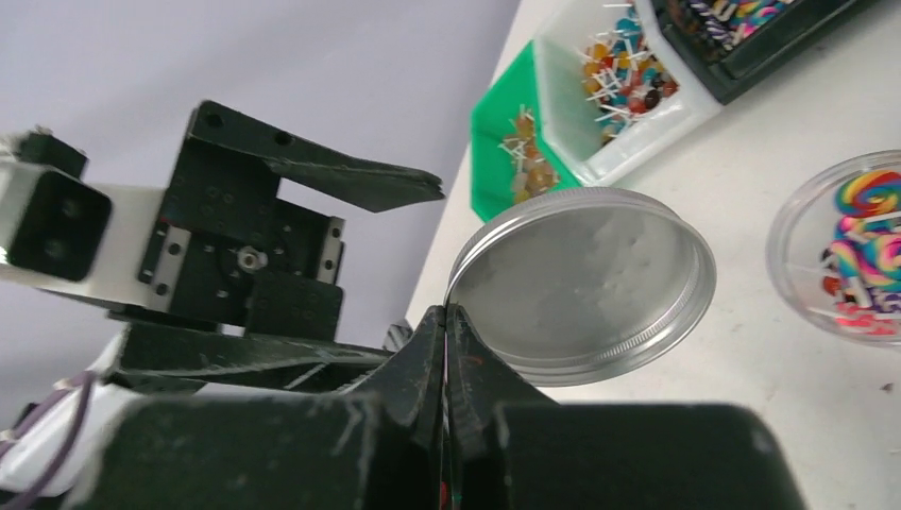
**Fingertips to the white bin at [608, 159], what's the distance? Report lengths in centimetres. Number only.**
27.7

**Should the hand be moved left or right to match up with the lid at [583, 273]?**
right

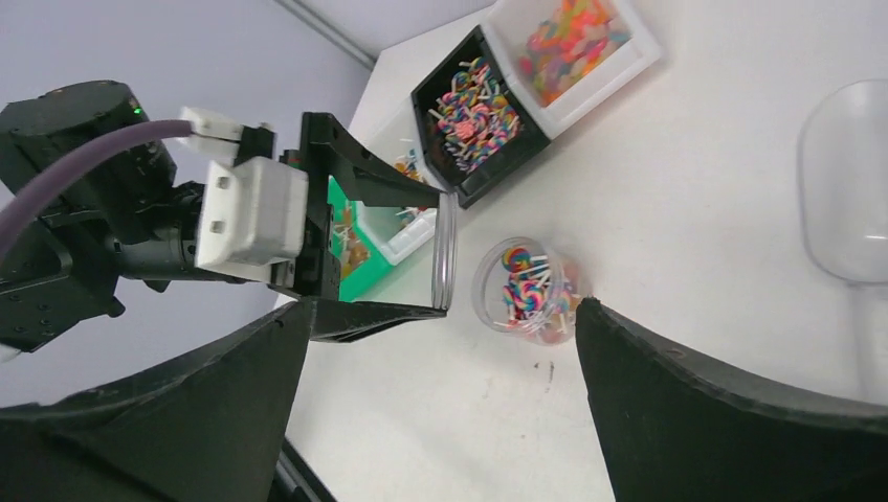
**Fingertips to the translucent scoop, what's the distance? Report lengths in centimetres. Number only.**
27.2

